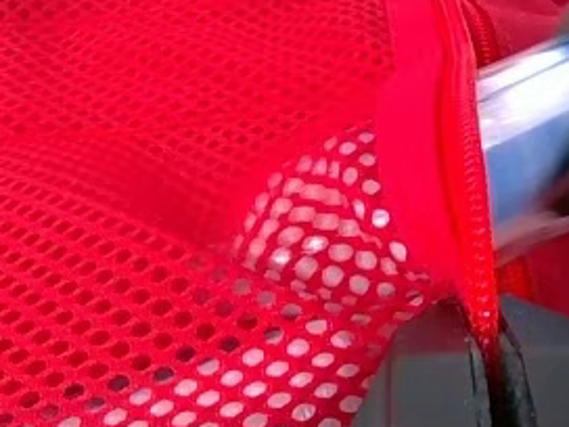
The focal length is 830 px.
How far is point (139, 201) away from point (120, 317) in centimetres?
2.6

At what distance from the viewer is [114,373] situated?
4.52 inches

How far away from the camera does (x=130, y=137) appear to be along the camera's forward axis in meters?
0.157

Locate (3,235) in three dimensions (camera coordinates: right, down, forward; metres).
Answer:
(-0.045, 0.004, 0.140)

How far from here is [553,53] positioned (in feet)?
0.429

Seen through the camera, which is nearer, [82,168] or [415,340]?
[415,340]

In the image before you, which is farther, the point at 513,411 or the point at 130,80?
the point at 130,80

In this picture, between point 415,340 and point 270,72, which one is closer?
point 415,340

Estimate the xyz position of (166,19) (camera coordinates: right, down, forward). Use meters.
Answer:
(-0.025, -0.041, 0.183)

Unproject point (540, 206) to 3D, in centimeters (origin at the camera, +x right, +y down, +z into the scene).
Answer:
(4.0, -0.1, 12.4)

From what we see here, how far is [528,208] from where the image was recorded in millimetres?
123

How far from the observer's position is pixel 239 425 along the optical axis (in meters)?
0.106

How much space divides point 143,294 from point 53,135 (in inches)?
1.93

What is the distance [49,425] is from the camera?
111 mm

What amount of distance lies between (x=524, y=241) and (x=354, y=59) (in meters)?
0.054

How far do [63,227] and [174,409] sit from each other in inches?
1.73

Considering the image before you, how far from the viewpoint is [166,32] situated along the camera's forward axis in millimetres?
179

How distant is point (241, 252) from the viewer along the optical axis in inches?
4.95

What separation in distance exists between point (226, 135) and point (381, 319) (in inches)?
2.14

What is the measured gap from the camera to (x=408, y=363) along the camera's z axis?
74 millimetres

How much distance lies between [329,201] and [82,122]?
0.187ft
